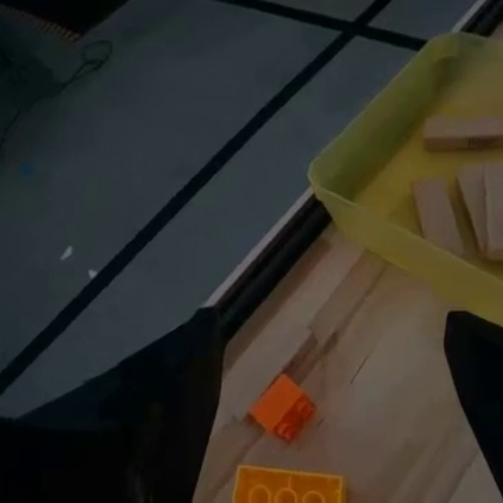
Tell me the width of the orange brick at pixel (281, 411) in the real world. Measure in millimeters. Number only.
34
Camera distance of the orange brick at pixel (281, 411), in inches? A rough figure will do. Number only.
11
